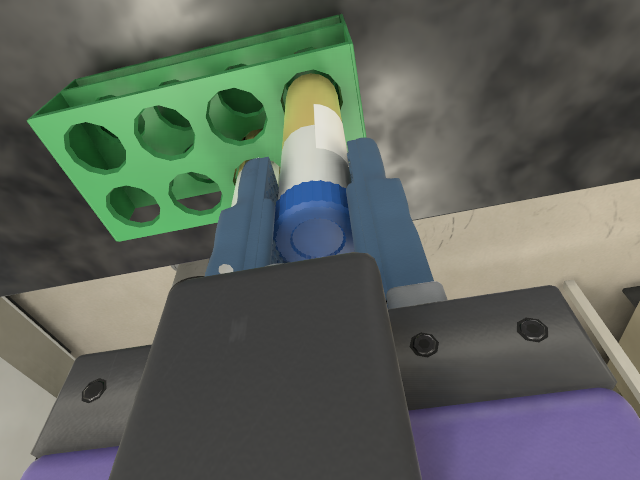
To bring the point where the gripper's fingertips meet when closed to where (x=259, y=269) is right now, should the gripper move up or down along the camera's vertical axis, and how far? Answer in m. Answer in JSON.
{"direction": "down", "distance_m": 0.028}

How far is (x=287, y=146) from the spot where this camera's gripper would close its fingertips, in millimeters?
18

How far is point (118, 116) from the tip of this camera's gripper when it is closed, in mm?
128

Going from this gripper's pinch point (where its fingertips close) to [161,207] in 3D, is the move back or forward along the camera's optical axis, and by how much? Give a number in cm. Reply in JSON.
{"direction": "forward", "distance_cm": 9.8}

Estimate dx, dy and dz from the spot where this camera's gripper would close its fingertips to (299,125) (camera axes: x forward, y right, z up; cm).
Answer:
(0.9, -0.7, 2.4)

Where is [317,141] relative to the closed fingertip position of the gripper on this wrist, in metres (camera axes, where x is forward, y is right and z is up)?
(-0.005, 0.001, 0.014)

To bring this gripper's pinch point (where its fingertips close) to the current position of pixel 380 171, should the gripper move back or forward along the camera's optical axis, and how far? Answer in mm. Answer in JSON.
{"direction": "back", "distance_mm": 29}

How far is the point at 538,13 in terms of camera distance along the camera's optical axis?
245 millimetres

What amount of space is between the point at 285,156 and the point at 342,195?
40 millimetres

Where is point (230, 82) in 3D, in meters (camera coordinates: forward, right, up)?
(0.205, -0.046, 0.081)

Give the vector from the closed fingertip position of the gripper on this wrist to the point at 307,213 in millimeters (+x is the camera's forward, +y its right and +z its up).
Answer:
(-33, -2, -16)

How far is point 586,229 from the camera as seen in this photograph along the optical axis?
1.531 m

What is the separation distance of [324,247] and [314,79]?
107 millimetres

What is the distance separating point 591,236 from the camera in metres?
1.557

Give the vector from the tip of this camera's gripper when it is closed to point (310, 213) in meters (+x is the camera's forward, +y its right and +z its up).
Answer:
(-0.033, -0.001, -0.016)

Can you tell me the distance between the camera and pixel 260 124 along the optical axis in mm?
261

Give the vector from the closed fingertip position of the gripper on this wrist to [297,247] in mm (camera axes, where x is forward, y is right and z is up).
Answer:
(-22, -6, -26)

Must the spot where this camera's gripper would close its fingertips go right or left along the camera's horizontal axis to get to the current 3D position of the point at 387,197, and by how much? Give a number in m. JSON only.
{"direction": "right", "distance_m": 0.021}

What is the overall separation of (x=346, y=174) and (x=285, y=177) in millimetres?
22

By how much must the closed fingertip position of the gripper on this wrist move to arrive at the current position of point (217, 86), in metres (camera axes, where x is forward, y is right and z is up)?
(0.049, -0.051, 0.055)
